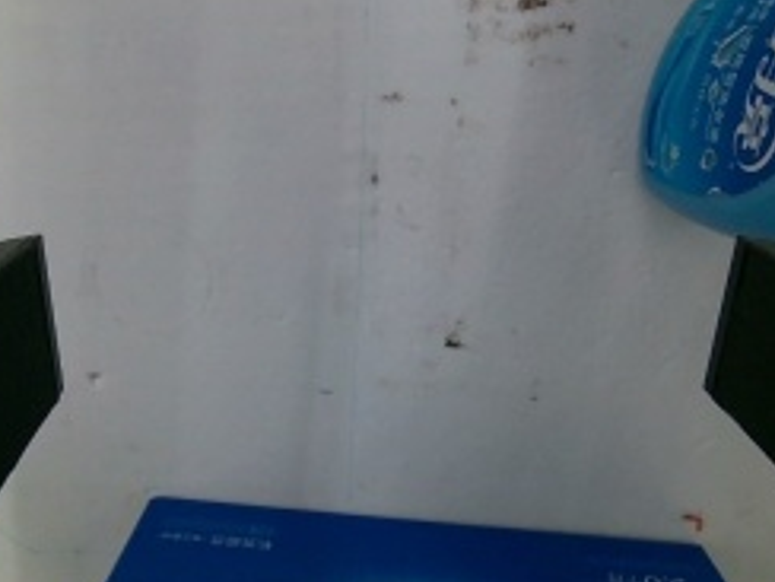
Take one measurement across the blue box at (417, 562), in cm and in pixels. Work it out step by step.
Actual span: about 24.5 cm
Endpoints: (119, 562), (709, 562)
Span in the image = 709 - 119 = 590 px
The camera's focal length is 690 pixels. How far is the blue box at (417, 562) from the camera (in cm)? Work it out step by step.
Distance = focal length * actual span / span in the image = 690 * 24.5 / 590 = 28.7 cm
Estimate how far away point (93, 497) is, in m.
0.316
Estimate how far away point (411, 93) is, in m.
0.262
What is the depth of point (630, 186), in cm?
26.6
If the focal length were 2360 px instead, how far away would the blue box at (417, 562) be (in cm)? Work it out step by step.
Distance = focal length * actual span / span in the image = 2360 * 24.5 / 590 = 98.0 cm
